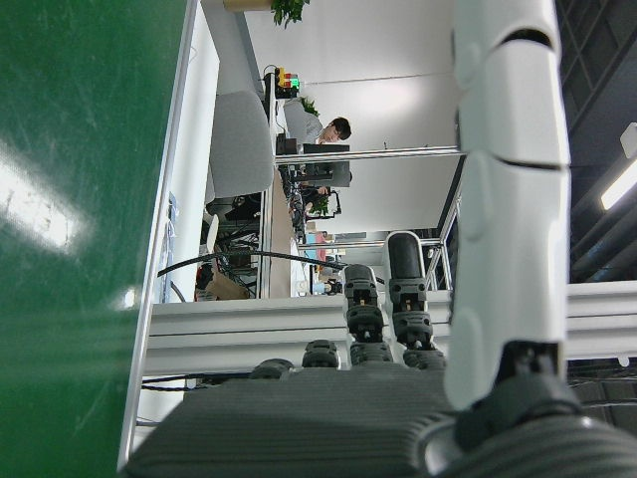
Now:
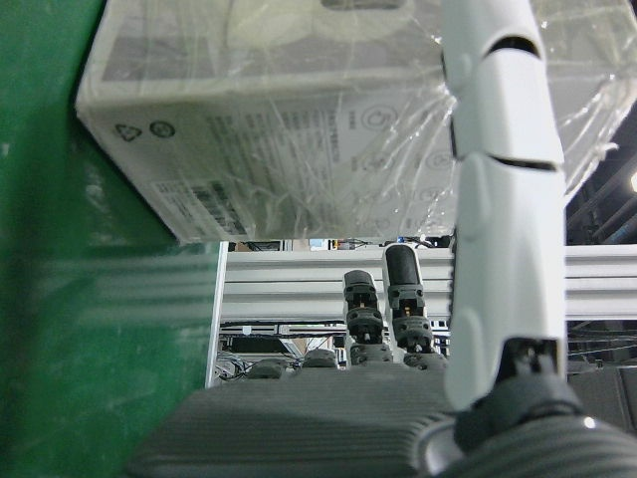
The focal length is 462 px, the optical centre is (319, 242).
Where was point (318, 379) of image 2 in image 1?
on the gripper
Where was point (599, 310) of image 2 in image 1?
hidden
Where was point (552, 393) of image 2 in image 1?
on the gripper
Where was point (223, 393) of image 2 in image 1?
on the gripper
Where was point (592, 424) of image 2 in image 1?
on the gripper
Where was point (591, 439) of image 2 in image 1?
on the gripper
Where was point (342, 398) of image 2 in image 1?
on the gripper
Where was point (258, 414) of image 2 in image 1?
on the gripper
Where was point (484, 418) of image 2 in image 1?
on the gripper
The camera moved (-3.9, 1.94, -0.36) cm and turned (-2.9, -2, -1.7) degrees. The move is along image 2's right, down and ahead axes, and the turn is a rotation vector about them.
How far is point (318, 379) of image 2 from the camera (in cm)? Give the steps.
In image 1: it moves with the camera, so can't triangulate
Depth ≈ 9.5 cm
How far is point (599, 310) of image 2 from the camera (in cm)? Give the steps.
In image 1: hidden, so can't triangulate
Depth ≈ 39.3 cm
